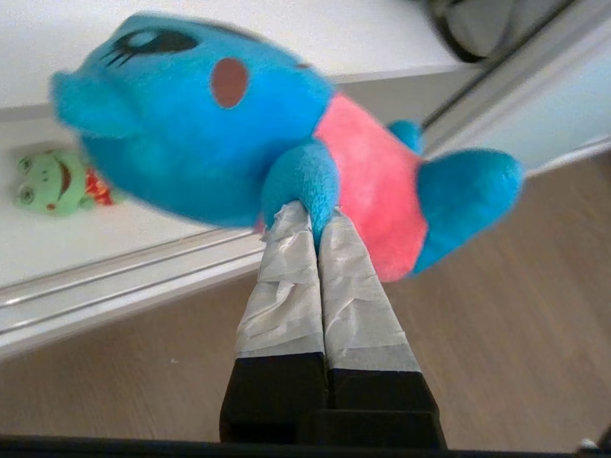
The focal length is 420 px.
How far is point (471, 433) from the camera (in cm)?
98.5
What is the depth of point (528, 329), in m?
1.19
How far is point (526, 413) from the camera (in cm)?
106.5
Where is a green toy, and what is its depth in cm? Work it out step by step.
Pixel: (62, 188)
Opposite edges: (59, 149), (73, 212)
Span in pixels = sqrt((73 - 59)^2 + (212 - 149)^2) = 65 px
Actual span ≈ 11.5 cm
Depth = focal length * actual span / span in pixels = 420 * 11.5 / 65 = 74.3 cm
